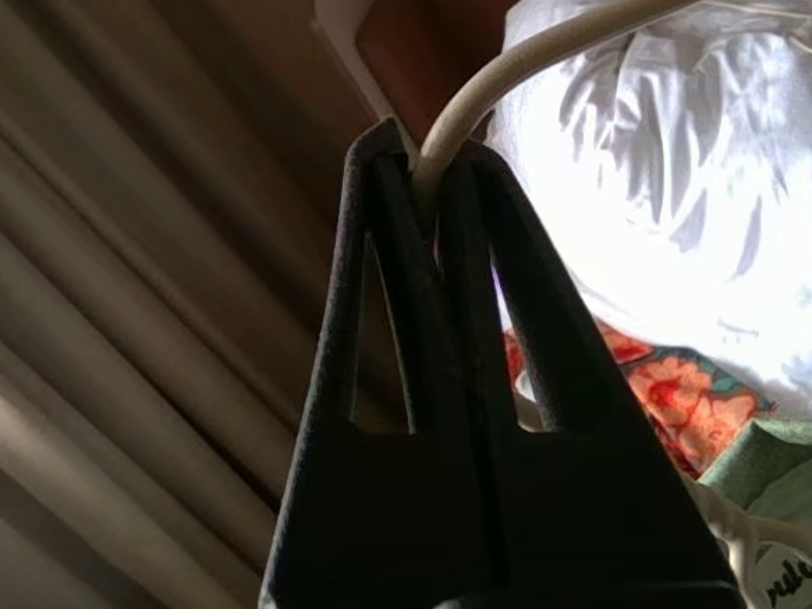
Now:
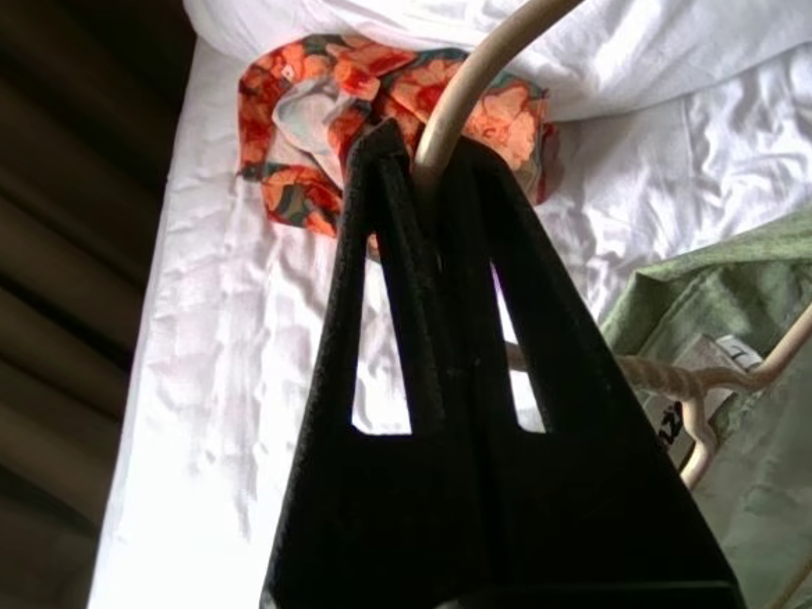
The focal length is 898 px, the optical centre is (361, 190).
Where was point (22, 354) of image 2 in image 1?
[259, 556]
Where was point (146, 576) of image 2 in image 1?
out of view
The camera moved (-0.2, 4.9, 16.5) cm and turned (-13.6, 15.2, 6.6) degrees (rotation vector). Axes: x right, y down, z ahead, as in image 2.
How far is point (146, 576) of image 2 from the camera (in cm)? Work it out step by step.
In image 1: out of view, so can't triangulate
Estimated depth ≈ 89.6 cm
